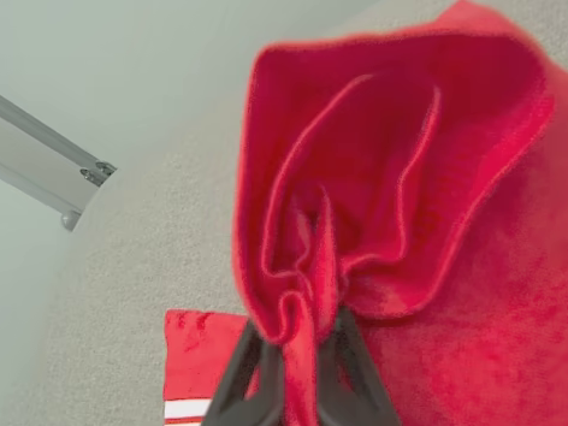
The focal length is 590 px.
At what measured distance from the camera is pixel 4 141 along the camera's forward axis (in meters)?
1.038

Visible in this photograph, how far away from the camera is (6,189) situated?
103.6cm

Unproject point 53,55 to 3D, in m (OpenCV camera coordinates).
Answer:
(-0.341, -0.230, 0.898)

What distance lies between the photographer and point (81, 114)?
1.002 metres

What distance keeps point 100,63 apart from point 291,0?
313 millimetres

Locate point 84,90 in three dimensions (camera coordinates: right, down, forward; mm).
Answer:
(-313, -190, 950)

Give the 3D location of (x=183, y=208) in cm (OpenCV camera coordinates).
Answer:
(-8.2, -0.2, 48.9)

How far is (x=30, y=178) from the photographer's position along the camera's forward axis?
105.1 cm

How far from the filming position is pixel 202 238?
43.2 centimetres

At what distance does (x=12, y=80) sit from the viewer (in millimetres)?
956

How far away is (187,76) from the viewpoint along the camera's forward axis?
0.895 meters

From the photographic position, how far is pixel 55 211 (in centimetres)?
107.9

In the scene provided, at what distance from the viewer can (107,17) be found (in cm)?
82.4
